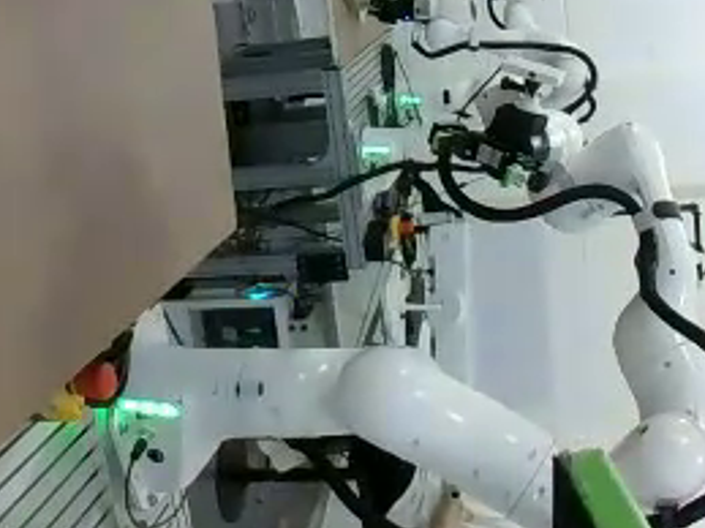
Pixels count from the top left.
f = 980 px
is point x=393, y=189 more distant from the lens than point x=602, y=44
no
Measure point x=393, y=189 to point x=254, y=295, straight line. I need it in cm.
56 cm
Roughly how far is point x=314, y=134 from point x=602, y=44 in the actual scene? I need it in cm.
199 cm
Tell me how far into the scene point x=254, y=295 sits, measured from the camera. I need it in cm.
317 cm
